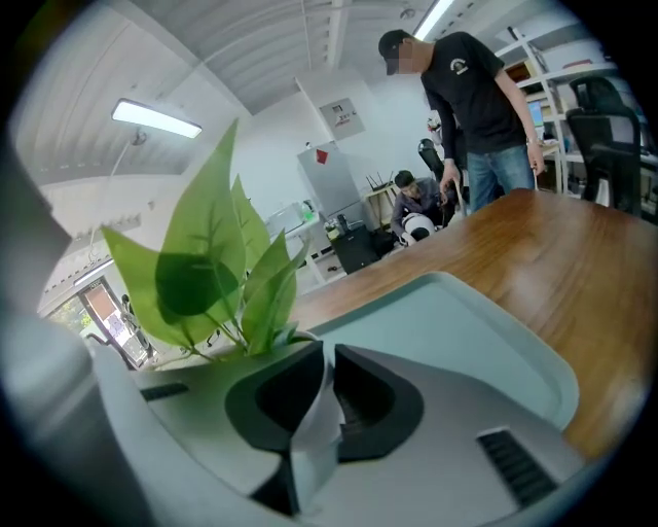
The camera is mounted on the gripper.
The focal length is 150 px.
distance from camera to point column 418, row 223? 133.0 cm
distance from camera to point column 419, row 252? 29.2 cm
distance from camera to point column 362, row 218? 200.1 cm
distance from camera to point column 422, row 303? 19.1 cm
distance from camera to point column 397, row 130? 184.4 cm
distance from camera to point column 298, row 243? 158.5 cm
